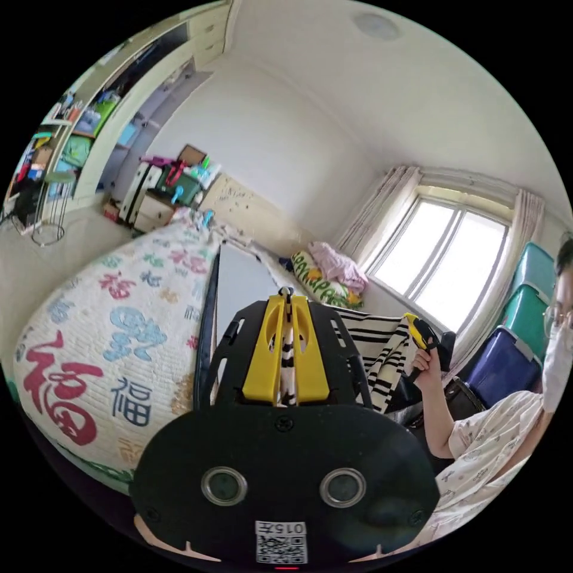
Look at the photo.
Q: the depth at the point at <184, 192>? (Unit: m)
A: Around 1.56 m.
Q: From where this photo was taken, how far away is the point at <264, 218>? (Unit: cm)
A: Looks like 234 cm.
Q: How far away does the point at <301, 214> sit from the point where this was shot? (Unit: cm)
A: Estimated at 254 cm.
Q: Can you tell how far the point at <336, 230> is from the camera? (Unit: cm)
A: Looks like 287 cm.
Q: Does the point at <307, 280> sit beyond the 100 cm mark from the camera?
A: Yes
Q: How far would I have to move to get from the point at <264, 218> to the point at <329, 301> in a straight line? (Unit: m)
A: I get 1.54 m.
